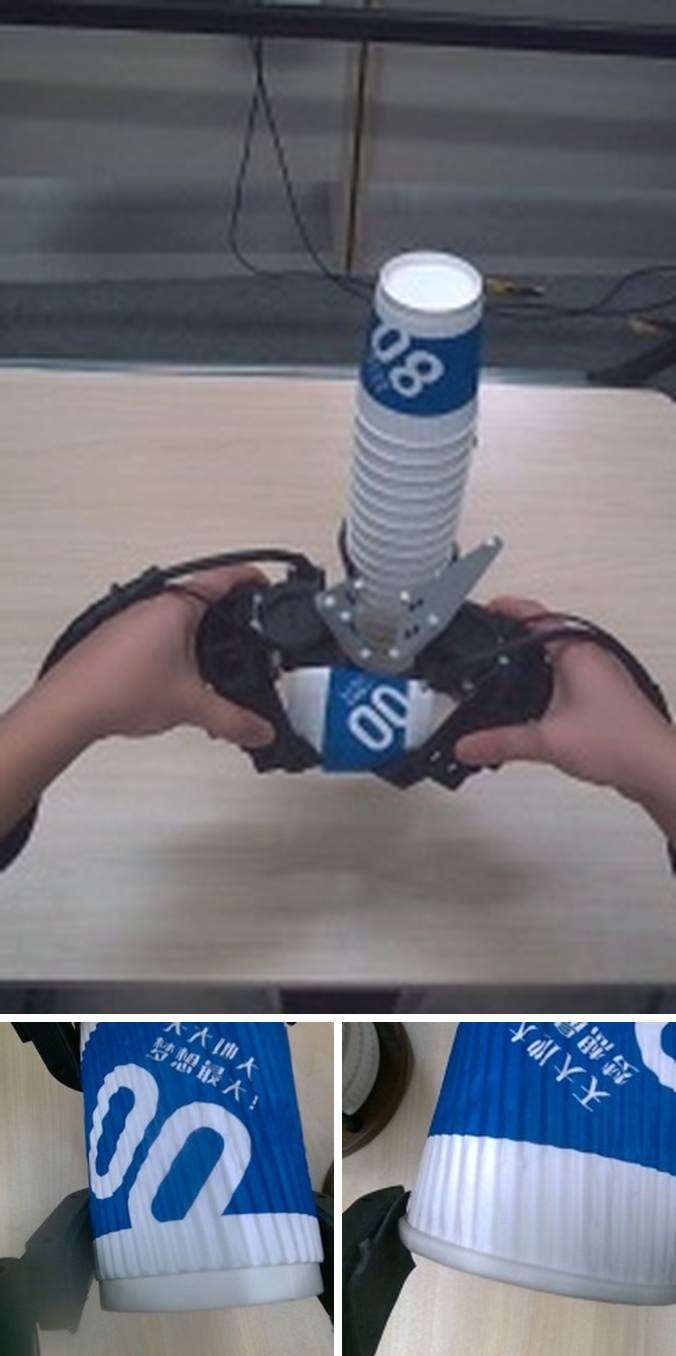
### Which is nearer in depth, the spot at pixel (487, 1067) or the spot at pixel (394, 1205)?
spot at pixel (487, 1067)

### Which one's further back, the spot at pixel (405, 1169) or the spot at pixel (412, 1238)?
spot at pixel (405, 1169)

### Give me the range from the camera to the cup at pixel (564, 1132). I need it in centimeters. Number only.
6.0

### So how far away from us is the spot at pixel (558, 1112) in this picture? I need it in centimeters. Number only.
6.0

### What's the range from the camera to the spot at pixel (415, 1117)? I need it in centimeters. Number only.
20.2

